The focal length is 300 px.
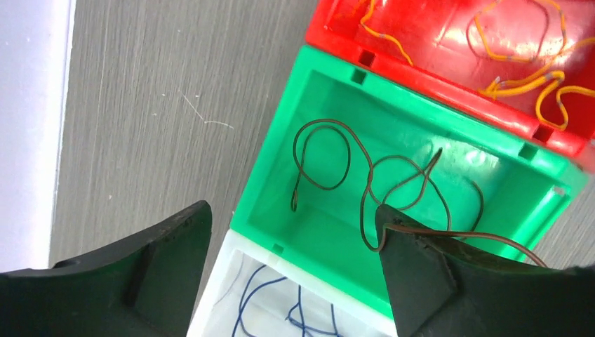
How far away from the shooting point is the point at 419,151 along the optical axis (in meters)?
0.227

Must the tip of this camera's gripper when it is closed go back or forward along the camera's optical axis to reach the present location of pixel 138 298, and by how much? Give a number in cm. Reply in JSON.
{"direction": "back", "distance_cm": 6.9}

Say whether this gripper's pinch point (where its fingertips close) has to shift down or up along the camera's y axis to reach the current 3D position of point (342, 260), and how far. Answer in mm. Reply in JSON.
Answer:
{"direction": "down", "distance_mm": 41}

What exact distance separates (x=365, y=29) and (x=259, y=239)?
0.521ft

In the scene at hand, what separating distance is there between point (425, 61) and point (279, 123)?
118 millimetres

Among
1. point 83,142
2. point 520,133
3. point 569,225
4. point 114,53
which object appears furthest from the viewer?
point 83,142

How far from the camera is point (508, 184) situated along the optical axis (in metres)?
0.209

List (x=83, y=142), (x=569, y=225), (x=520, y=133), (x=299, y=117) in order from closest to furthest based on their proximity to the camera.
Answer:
(x=520, y=133) < (x=299, y=117) < (x=569, y=225) < (x=83, y=142)

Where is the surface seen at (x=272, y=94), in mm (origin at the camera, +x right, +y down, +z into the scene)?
(-20, -63, 251)

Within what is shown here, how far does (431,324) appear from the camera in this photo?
88mm

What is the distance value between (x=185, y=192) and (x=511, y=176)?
27.1 centimetres

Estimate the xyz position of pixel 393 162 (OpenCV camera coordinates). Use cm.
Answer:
(7.4, -0.6, 23.4)

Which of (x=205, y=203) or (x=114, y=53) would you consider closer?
(x=205, y=203)

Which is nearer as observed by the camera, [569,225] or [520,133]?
[520,133]

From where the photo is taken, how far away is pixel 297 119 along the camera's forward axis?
0.590ft

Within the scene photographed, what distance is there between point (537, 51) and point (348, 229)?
0.578 feet

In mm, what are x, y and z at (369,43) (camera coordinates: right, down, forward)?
(51, -90, 214)

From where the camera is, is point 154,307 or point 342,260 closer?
point 154,307

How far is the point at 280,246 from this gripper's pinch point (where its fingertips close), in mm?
50

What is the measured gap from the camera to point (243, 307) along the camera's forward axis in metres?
0.270

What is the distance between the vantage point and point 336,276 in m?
0.182

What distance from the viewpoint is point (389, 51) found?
8.45 inches

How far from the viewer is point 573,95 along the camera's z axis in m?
0.182

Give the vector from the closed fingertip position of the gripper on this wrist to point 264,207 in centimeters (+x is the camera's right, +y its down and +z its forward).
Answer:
(-2.0, 0.7, 5.7)

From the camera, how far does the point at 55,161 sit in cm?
33.2

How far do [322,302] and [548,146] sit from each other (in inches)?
8.21

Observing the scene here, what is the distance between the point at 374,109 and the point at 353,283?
126mm
